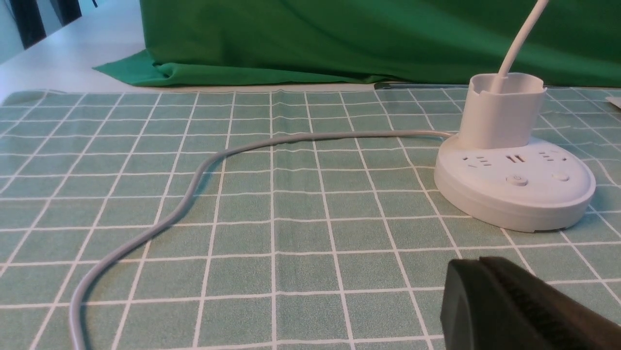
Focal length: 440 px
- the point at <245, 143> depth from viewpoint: 19 inches
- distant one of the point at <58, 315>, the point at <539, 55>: the point at <539, 55>
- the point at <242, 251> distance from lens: 13 inches
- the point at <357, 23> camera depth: 23 inches
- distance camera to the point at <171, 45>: 24 inches
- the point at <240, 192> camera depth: 16 inches
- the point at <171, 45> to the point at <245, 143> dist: 9 inches
